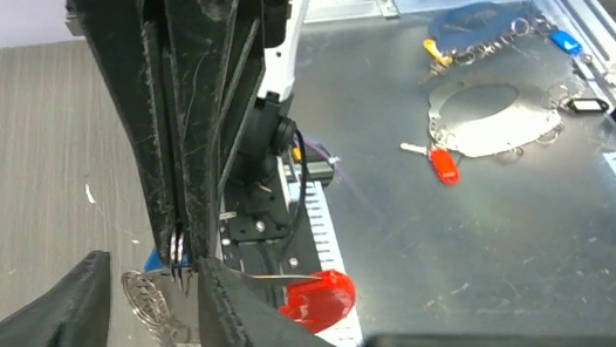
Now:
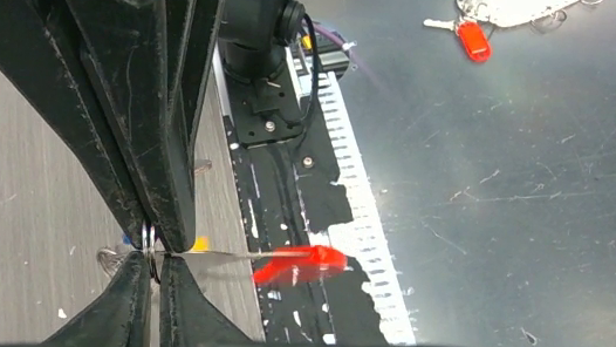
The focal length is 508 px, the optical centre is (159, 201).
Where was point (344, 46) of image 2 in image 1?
[330, 160]
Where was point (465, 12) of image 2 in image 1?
[436, 140]
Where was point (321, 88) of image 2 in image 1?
[308, 195]
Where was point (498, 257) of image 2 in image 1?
out of view
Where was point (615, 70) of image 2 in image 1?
[567, 203]
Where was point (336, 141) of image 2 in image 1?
[320, 245]
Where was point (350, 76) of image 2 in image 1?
[335, 187]
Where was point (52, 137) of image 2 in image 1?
[56, 219]
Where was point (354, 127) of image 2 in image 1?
[337, 233]
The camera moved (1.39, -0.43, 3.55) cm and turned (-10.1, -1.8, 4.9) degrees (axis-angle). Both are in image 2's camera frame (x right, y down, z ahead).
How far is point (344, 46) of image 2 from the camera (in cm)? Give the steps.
Same point in image 1: (330, 160)
Lens distortion: small
Corrected for the turn = (330, 160) rotated by (10.1, 1.8, -4.9) degrees = (346, 51)
Parallax in y = 51 − 46 = 5 px, too small to triangulate
Depth ≈ 55.9 cm
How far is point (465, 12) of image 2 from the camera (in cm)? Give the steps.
Same point in image 1: (436, 140)
Lens distortion: small
Corrected for the turn = (436, 140) rotated by (10.1, 1.8, -4.9) degrees = (459, 18)
Parallax in x = 459 − 465 = -6 px, too small to triangulate
Depth ≈ 54.9 cm
